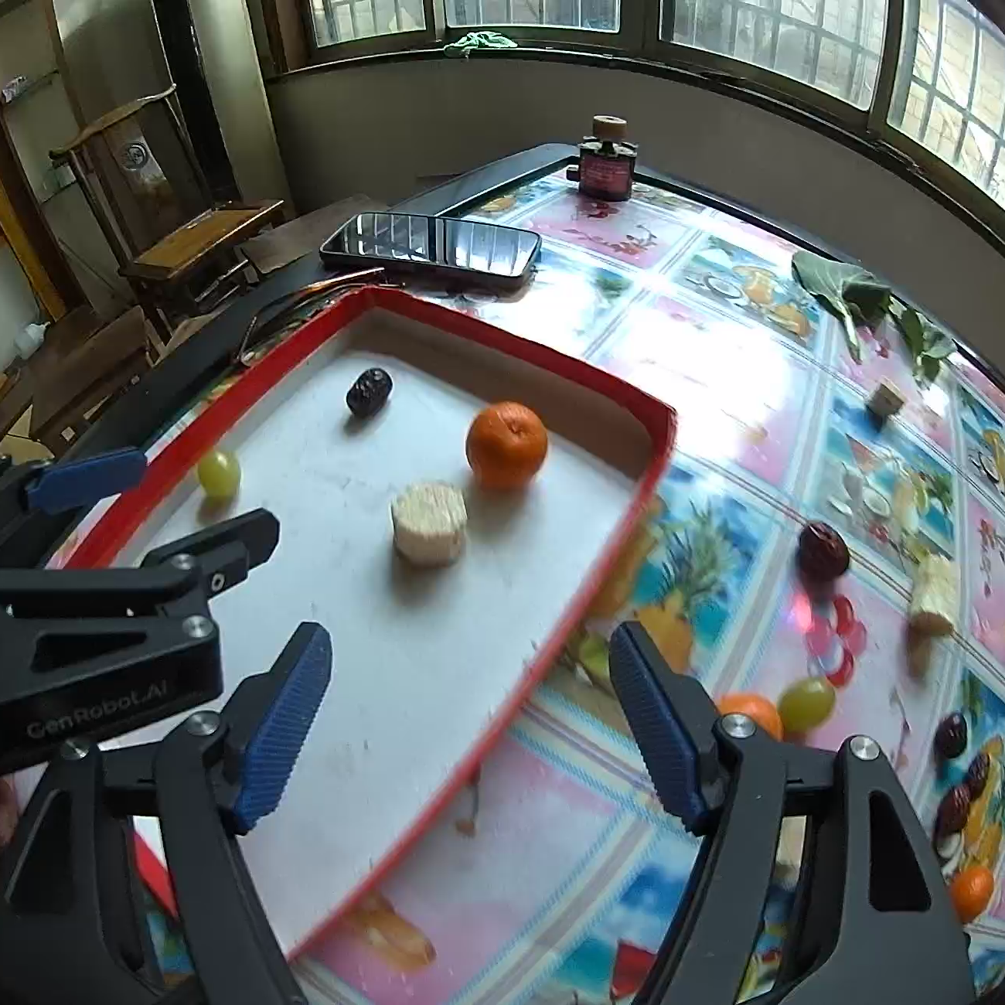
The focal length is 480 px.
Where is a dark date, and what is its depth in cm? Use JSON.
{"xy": [369, 391], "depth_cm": 23.1}
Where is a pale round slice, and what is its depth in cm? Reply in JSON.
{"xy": [429, 522], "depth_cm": 18.2}
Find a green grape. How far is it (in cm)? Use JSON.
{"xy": [219, 474], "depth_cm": 21.0}
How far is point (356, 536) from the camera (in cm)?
20.6
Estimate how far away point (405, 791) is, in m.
0.151
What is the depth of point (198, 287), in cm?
104.8
